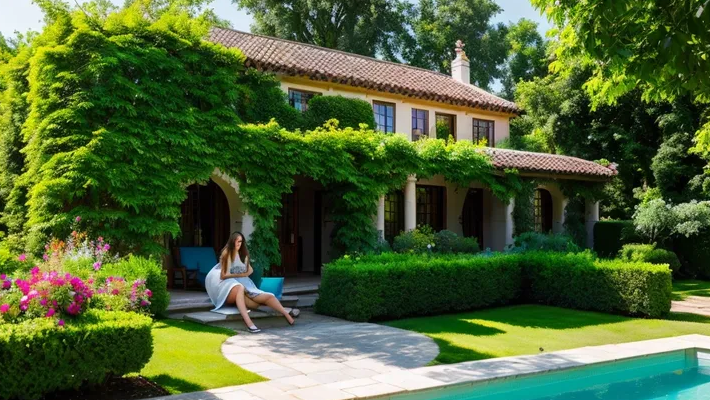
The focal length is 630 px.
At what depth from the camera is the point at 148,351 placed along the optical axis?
21.8 feet

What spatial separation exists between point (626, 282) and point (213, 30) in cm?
1312

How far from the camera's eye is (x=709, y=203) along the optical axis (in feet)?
71.2

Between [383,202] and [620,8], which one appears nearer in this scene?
[620,8]

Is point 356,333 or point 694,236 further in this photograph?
point 694,236

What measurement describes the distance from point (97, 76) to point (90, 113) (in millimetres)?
778

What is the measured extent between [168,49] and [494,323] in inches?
363

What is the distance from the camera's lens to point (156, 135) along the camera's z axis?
13139 millimetres

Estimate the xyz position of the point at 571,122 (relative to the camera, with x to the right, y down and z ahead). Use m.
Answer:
(9.59, -3.43, 27.77)

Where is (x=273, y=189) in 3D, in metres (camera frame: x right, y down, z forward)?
(-1.90, -0.24, 14.59)

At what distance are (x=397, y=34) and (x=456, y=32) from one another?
12.8 feet

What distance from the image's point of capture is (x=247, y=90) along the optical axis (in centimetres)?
1520

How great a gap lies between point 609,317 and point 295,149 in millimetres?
7789

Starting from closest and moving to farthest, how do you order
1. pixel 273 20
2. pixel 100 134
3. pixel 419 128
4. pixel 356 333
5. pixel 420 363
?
pixel 420 363 → pixel 356 333 → pixel 100 134 → pixel 419 128 → pixel 273 20

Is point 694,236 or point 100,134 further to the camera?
point 694,236

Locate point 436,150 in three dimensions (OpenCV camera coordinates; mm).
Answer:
(2277, -1383, 17503)

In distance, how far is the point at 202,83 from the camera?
1439 cm

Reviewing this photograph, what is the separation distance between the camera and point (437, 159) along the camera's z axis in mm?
17613

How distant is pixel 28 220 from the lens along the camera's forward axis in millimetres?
13198

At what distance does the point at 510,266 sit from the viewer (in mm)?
14509

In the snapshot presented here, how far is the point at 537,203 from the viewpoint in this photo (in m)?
23.5

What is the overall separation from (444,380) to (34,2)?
468 inches

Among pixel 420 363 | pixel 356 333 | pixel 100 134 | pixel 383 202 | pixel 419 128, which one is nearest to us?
pixel 420 363
